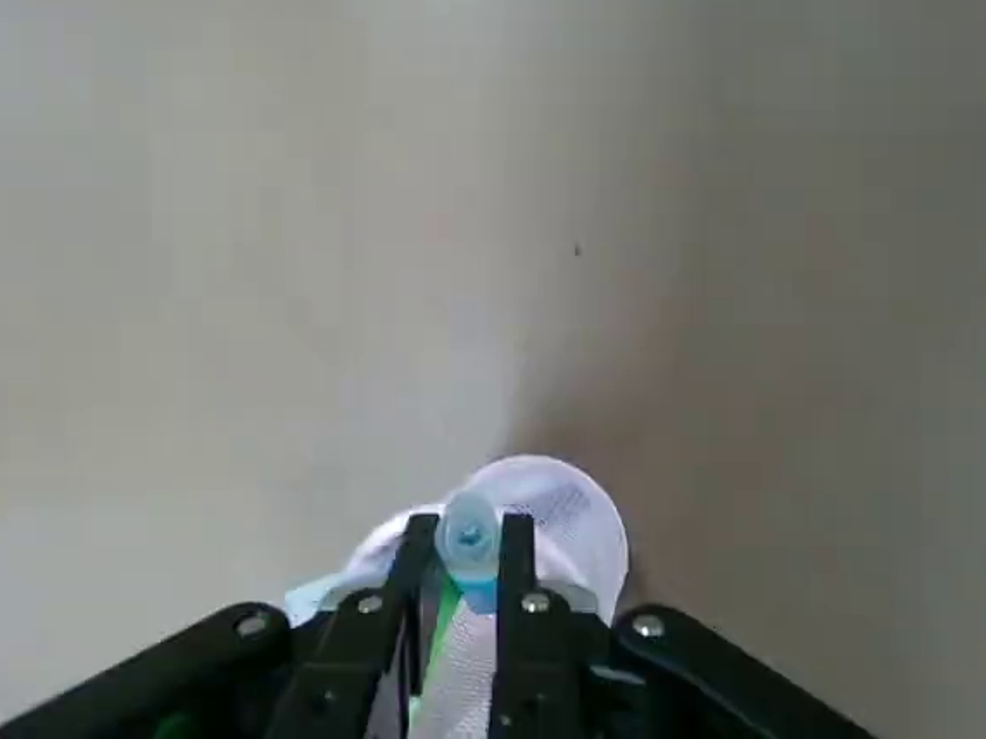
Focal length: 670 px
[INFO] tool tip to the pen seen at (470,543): 0.010 metres
